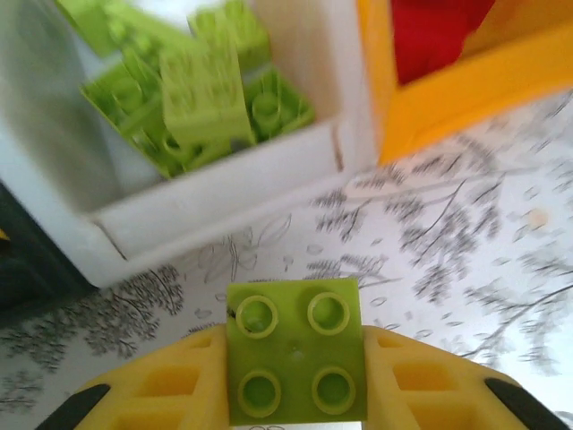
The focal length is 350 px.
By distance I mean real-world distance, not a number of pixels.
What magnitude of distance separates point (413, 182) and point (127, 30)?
157 millimetres

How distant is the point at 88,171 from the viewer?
0.456 feet

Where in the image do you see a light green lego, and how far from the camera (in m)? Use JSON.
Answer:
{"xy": [295, 356], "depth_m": 0.084}

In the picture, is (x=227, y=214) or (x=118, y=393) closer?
(x=118, y=393)

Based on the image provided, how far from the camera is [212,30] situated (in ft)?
0.575

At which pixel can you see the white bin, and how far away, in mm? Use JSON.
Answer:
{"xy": [224, 202], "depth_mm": 131}

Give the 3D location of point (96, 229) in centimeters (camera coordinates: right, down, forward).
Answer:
(-6.6, 0.5, 11.9)

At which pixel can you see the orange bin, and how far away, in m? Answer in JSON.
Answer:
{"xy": [466, 90], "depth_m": 0.141}

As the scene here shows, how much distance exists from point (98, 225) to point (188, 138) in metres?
0.049

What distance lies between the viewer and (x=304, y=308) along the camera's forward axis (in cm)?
8.7

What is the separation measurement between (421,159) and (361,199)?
0.127ft

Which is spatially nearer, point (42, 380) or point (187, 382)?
point (187, 382)

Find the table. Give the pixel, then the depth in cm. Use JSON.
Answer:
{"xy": [466, 269], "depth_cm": 16.0}

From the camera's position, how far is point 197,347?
8.0 cm

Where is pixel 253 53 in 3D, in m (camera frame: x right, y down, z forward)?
(-0.018, -0.083, 0.178)

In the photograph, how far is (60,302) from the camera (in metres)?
0.130

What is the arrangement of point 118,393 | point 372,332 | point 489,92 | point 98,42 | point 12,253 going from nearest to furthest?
point 118,393, point 372,332, point 12,253, point 489,92, point 98,42

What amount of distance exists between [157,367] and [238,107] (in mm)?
97

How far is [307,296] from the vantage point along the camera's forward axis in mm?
88

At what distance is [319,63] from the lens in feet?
0.436

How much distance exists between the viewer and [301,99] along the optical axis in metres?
0.157
